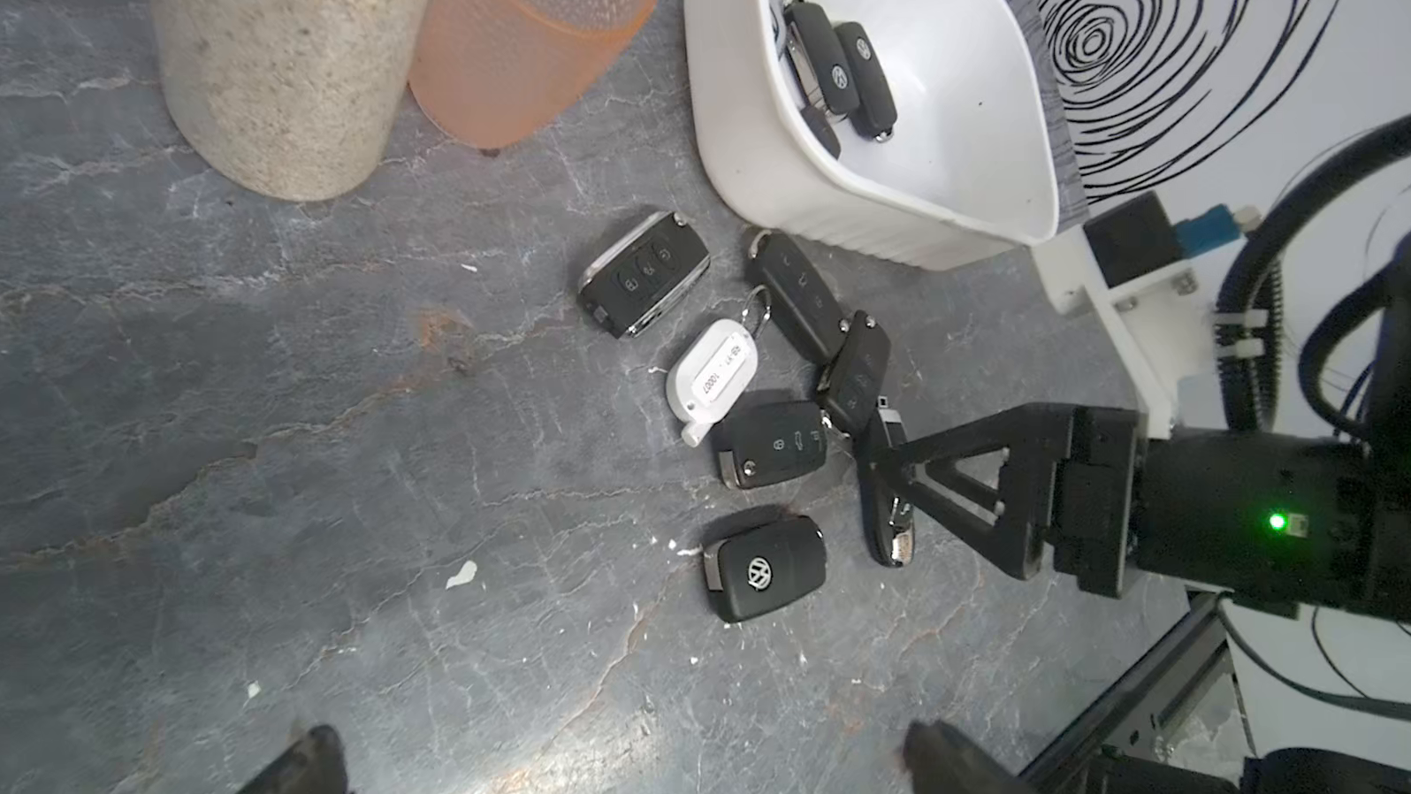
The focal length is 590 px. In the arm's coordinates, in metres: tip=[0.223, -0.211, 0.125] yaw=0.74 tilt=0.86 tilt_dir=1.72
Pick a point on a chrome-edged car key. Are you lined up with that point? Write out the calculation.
Chrome-edged car key: pixel (847, 388)
Spot straight below the gripper: (426, 651)
Offset right in the picture ≈ 0.199 m
Offset up in the picture ≈ 0.105 m
Picture right, in the arm's axes = (cos(yaw), sin(yaw)) = (cos(0.74), sin(0.74)) = (0.738, 0.674)
Picture up, in the arm's axes = (-sin(yaw), cos(yaw)) = (-0.674, 0.738)
Move = offset right * picture right + offset up * picture up = 0.199 * (0.738, 0.674) + 0.105 * (-0.674, 0.738) = (0.076, 0.212) m
Goal = tip + move = (0.223, -0.211) + (0.076, 0.212) = (0.299, 0.001) m
Distance to move = sqrt(0.076^2 + 0.212^2) = 0.225 m
Lined up (within 0.02 m)? 0.225 >= 0.02, so no
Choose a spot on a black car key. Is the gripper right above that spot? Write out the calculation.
Black car key: pixel (765, 568)
Spot straight below the gripper: (426, 651)
Offset right in the picture ≈ 0.134 m
Offset up in the picture ≈ 0.022 m
Picture right, in the arm's axes = (cos(yaw), sin(yaw)) = (cos(0.74), sin(0.74)) = (0.738, 0.674)
Picture up, in the arm's axes = (-sin(yaw), cos(yaw)) = (-0.674, 0.738)
Move = offset right * picture right + offset up * picture up = 0.134 * (0.738, 0.674) + 0.022 * (-0.674, 0.738) = (0.084, 0.107) m
Goal = tip + move = (0.223, -0.211) + (0.084, 0.107) = (0.307, -0.104) m
Distance to move = sqrt(0.084^2 + 0.107^2) = 0.136 m
Lined up (within 0.02 m)? 0.136 >= 0.02, so no
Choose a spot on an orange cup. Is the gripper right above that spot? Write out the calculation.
Orange cup: pixel (529, 41)
Spot straight below the gripper: (426, 651)
Offset right in the picture ≈ -0.002 m
Offset up in the picture ≈ 0.161 m
Picture right, in the arm's axes = (cos(yaw), sin(yaw)) = (cos(0.74), sin(0.74)) = (0.738, 0.674)
Picture up, in the arm's axes = (-sin(yaw), cos(yaw)) = (-0.674, 0.738)
Move = offset right * picture right + offset up * picture up = -0.002 * (0.738, 0.674) + 0.161 * (-0.674, 0.738) = (-0.110, 0.117) m
Goal = tip + move = (0.223, -0.211) + (-0.110, 0.117) = (0.113, -0.094) m
Distance to move = sqrt((-0.110)^2 + 0.117^2) = 0.161 m
Lined up (within 0.02 m)? 0.161 >= 0.02, so no
